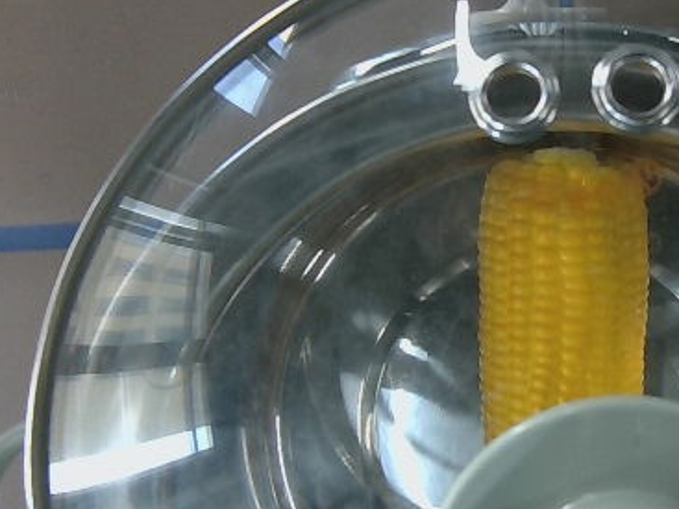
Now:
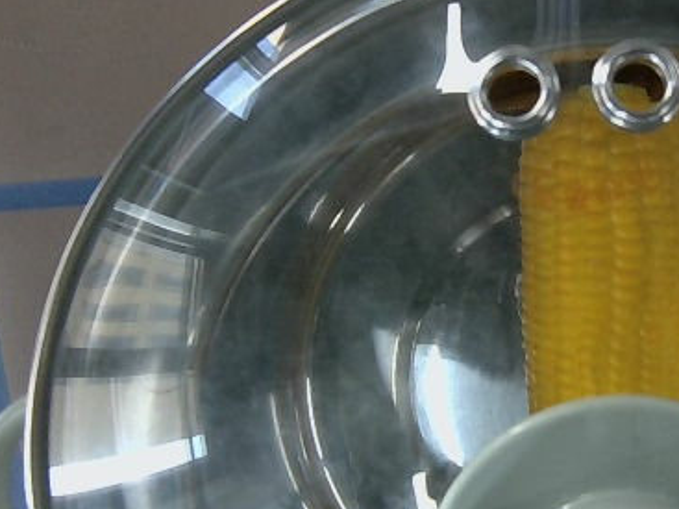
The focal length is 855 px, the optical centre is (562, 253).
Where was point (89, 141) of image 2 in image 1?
[74, 188]
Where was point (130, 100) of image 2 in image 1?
[115, 150]
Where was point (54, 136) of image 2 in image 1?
[41, 182]
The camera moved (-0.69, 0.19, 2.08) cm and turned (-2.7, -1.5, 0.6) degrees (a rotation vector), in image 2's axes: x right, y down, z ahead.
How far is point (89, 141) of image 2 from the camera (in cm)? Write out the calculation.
In image 1: (74, 188)
Lens distortion: small
Corrected for the turn = (74, 188) rotated by (2.7, 1.5, -0.6) degrees = (100, 153)
Shift in y = 153 - 141 = 12 px
Pixels from centre = 153 - 253 = -100 px
Depth = (focal length * move down - pixels from centre * move ahead) / shift = (855 * 0.19 - (-100) * 2.08) / 12 = (162.45 - (-208)) / 12 = 370.45 / 12 = 30.9 cm
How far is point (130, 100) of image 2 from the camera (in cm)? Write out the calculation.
In image 1: (115, 150)
Lens distortion: small
Corrected for the turn = (115, 150) rotated by (2.7, 1.5, -0.6) degrees = (139, 115)
Shift in y = 115 - 100 = 15 px
Pixels from centre = 115 - 253 = -138 px
Depth = (focal length * move down - pixels from centre * move ahead) / shift = (855 * 0.19 - (-138) * 2.08) / 15 = (162.45 - (-287.04)) / 15 = 449.49 / 15 = 30.0 cm
